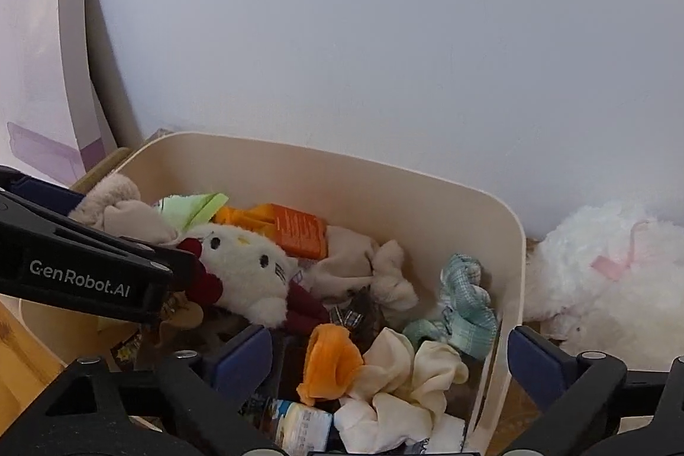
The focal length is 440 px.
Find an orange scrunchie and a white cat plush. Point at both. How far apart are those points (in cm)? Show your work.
Orange scrunchie: at (331, 362), depth ≈ 20.0 cm
White cat plush: at (248, 271), depth ≈ 20.7 cm
Difference across the image ≈ 6.0 cm
Depth difference = 20.7 - 20.0 = 0.7 cm
Straight-line distance = sqrt(difference across the image^2 + depth difference^2) = sqrt(6.0^2 + 0.7^2) = 6.0 cm
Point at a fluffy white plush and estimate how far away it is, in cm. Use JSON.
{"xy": [648, 288], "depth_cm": 22.4}
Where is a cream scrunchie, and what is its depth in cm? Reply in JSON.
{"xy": [405, 383], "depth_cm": 20.9}
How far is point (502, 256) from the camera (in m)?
0.250
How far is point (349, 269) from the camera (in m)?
0.283
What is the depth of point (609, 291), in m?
0.246
